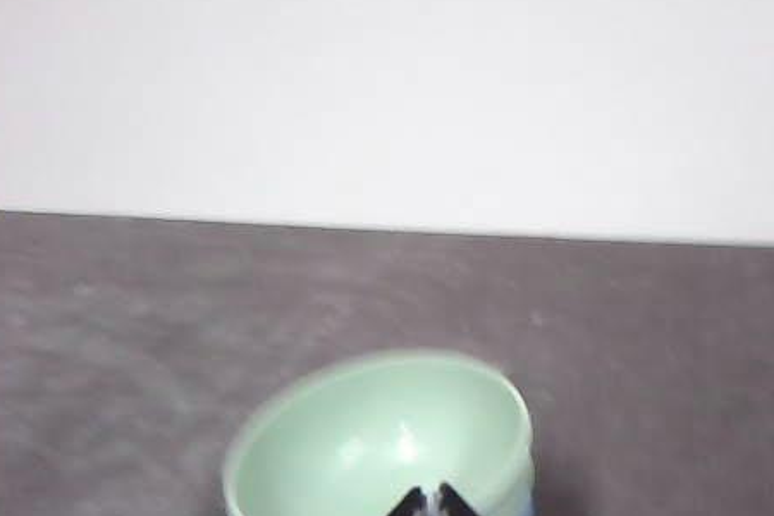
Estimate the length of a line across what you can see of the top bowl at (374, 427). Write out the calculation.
Physical size ≈ 13.2 cm
Opposite edges: (226, 498), (528, 422)
Apparent size = √((528 - 226)² + (498 - 422)²) = 311 px
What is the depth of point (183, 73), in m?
0.794
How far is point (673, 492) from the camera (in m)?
0.434
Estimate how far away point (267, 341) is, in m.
0.616
